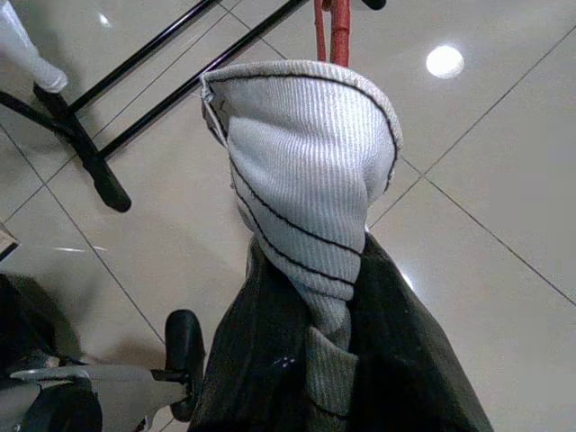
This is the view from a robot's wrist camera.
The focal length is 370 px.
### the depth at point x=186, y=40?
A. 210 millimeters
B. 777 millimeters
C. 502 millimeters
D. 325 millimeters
B

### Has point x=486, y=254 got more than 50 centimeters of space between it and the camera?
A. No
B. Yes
B

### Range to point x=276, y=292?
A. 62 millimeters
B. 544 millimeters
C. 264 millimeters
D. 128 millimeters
A

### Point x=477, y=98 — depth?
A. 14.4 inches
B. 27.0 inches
B

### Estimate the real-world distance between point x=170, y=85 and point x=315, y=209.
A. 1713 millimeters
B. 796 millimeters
B

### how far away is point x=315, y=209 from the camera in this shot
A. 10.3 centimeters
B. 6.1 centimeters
B

